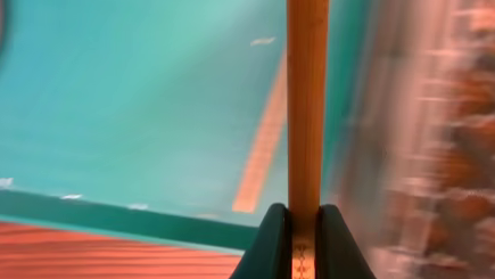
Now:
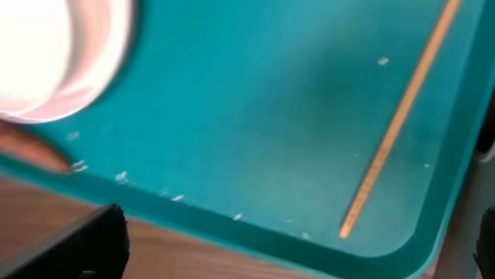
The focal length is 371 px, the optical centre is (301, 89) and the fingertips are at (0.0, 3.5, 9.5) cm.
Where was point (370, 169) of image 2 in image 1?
[255, 143]
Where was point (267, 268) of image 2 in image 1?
[177, 253]
